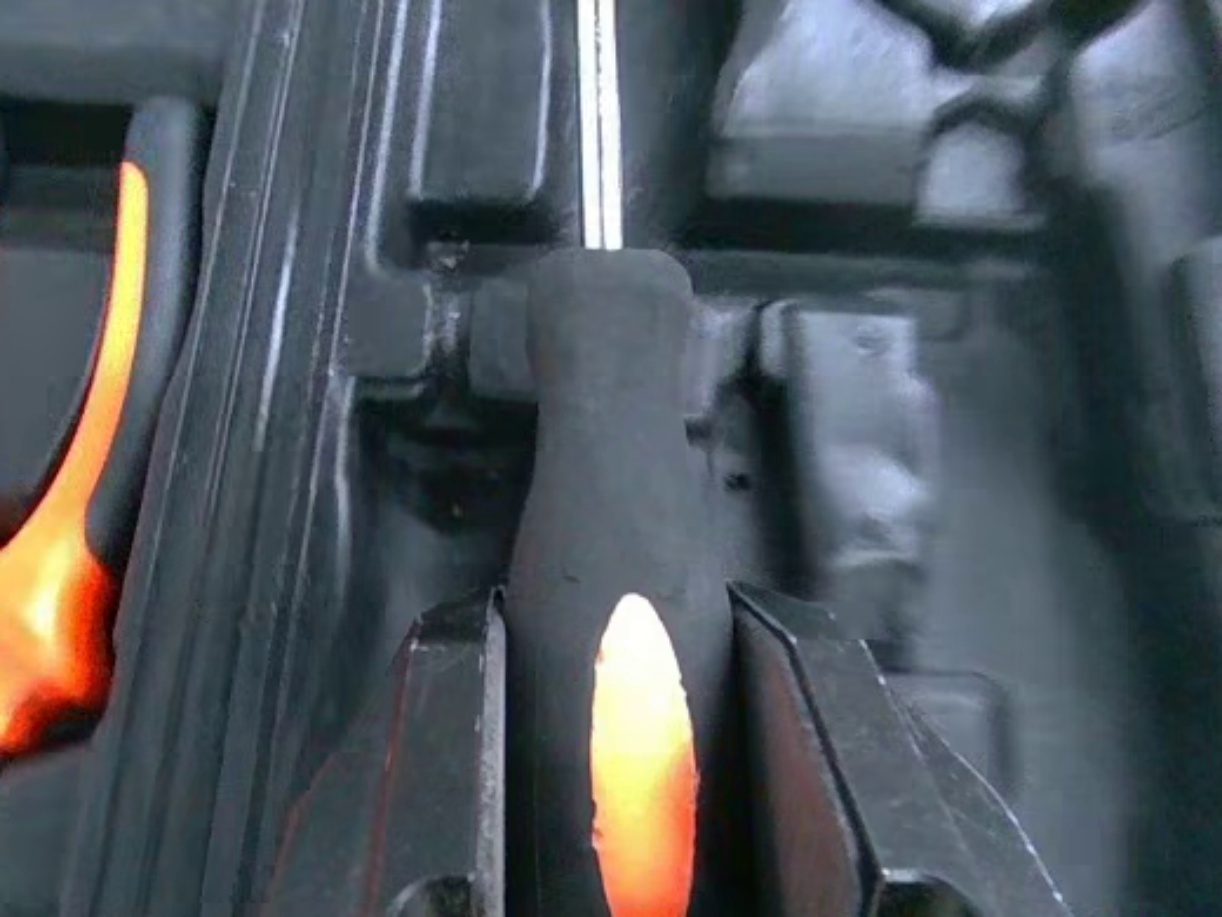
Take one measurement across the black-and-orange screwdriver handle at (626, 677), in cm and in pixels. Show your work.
Real size ≈ 1.9 cm
Edges: (511, 680), (729, 676)
Apparent size = sqrt((729 - 511)^2 + (680 - 676)^2) = 218 px
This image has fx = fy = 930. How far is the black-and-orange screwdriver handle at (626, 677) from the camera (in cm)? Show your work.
Distance = focal length * real size / apparent size = 930 * 1.9 / 218 = 8.1 cm
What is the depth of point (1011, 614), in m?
0.122
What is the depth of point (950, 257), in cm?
13.7
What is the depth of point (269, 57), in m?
0.133
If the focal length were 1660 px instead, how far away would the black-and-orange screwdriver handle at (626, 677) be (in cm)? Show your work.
Distance = focal length * real size / apparent size = 1660 * 1.9 / 218 = 14.5 cm
